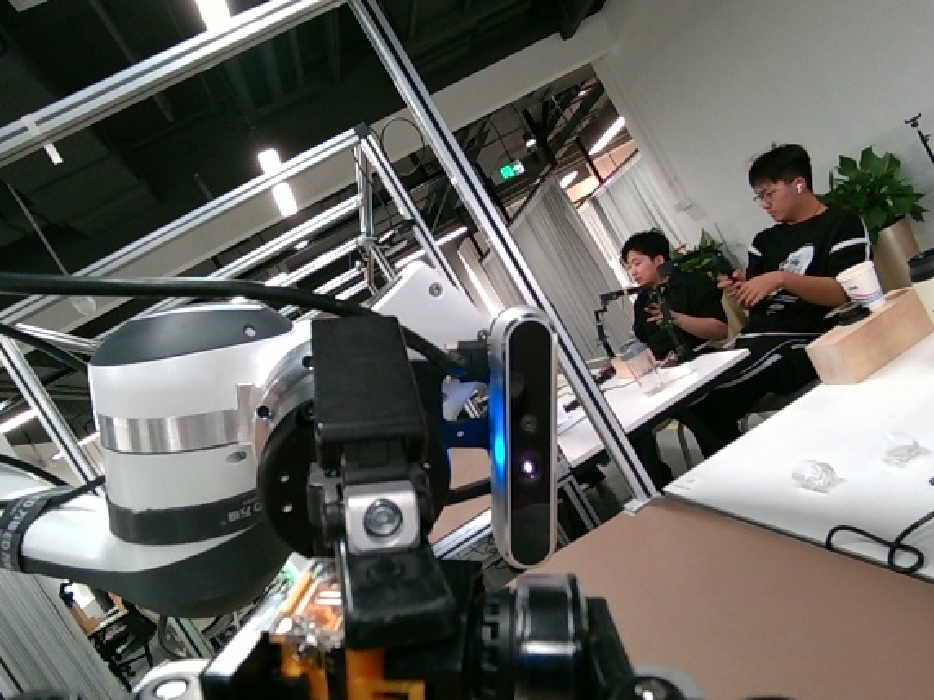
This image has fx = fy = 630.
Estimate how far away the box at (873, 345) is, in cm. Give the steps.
Actual size: about 9.5 cm
Edge pixels: (858, 321), (885, 363)
Size in the image = sqrt((885 - 858)^2 + (363 - 321)^2) = 50 px
Depth = focal length * actual size / size in the image = 630 * 9.5 / 50 = 119.7 cm
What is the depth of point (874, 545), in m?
0.735
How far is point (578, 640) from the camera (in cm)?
12.2
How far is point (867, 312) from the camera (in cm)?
128.0
